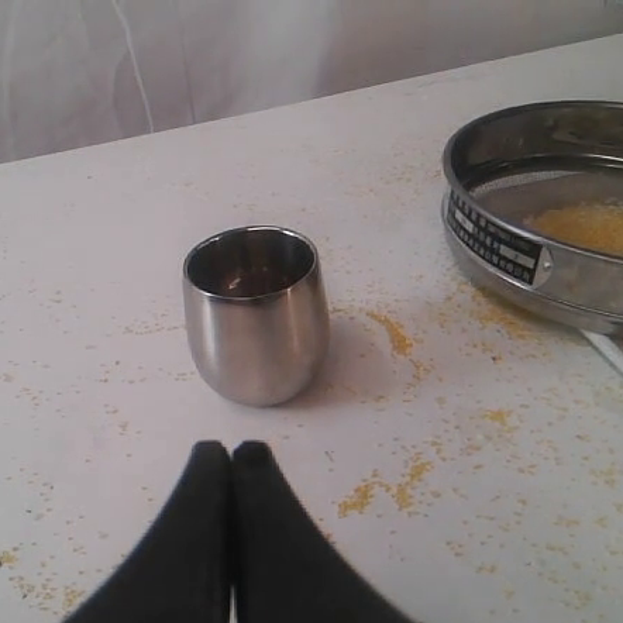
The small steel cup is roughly 0.07 m across.
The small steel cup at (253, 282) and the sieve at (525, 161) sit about 0.25 m from each other.
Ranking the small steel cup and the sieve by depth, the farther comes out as the sieve.
